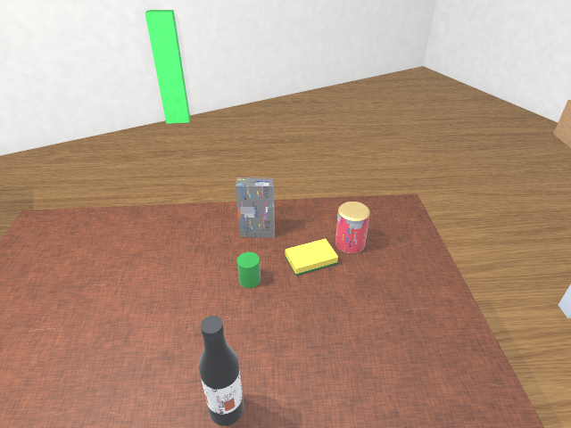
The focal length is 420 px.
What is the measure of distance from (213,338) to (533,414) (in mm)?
563

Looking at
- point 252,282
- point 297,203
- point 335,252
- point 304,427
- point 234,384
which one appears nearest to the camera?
point 234,384

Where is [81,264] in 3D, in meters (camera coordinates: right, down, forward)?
(-0.487, 0.120, 0.998)

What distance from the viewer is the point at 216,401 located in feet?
2.131

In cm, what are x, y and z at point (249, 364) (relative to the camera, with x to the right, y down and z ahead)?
(-6.8, 28.3, 78.7)

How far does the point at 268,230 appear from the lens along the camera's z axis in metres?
1.056

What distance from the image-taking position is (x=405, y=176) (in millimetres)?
2641

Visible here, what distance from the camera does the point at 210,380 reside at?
61.3cm

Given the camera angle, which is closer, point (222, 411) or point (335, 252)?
point (222, 411)

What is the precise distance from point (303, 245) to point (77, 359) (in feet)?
1.735

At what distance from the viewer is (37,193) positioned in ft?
8.224

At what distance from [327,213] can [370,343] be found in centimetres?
42.0

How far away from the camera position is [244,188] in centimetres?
97.9

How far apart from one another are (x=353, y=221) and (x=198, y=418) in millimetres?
513

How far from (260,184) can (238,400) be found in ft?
1.579

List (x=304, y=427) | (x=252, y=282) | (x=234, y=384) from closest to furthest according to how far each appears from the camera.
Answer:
1. (x=234, y=384)
2. (x=304, y=427)
3. (x=252, y=282)

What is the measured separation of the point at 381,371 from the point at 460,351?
16.6 cm

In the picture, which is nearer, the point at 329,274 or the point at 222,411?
the point at 222,411

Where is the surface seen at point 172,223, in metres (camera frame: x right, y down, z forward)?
(-0.302, 0.025, 1.119)

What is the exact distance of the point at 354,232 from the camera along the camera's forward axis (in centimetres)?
97.7

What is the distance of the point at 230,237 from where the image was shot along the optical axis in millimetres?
1073

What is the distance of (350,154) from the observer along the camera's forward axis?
2.855 m

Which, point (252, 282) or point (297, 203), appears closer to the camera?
point (252, 282)
